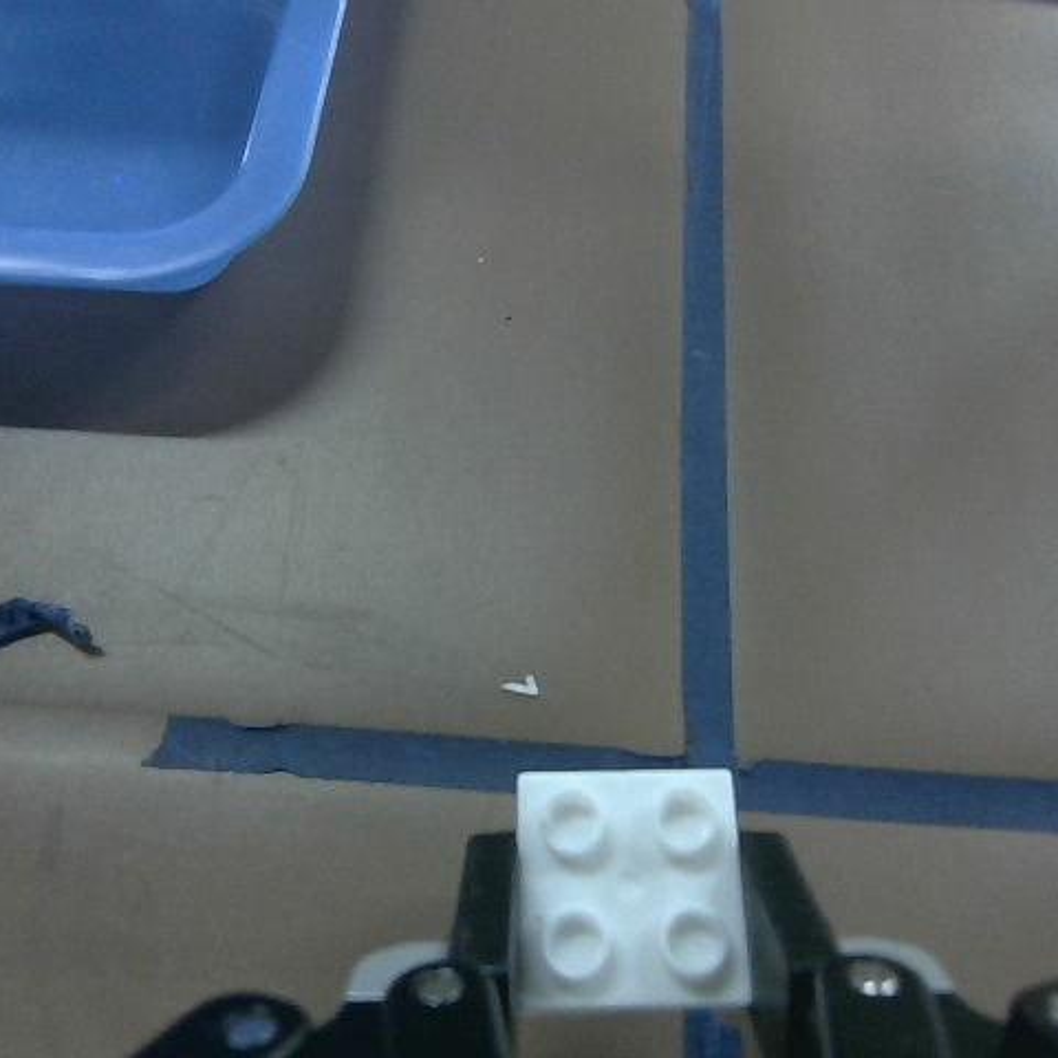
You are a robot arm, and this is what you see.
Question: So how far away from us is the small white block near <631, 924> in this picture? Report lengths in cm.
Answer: 14.1 cm.

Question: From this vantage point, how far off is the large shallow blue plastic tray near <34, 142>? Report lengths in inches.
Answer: 10.3 in.

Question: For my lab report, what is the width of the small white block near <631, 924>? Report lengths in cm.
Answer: 3.1 cm.

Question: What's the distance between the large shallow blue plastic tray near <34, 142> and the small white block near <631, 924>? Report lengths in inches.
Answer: 9.6 in.

